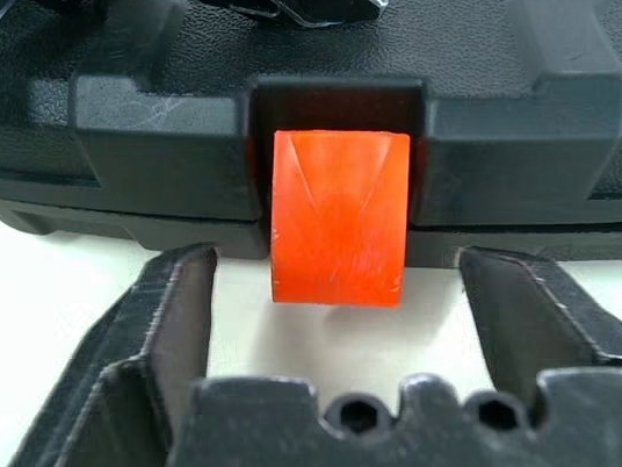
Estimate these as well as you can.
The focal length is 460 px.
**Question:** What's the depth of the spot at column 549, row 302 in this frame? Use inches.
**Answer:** 2.8 inches

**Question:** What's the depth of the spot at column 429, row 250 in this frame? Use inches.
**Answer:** 4.8 inches

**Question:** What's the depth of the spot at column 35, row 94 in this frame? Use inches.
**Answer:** 4.0 inches

